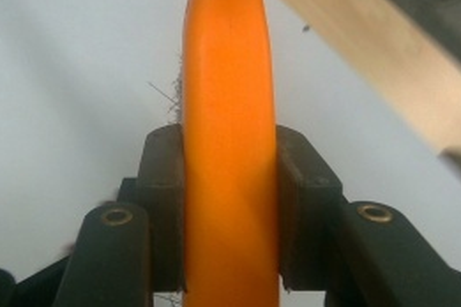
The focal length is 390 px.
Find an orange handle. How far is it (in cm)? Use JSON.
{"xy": [232, 299], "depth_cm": 8.4}
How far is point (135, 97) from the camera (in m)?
0.224
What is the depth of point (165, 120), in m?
0.222
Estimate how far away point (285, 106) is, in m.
0.241
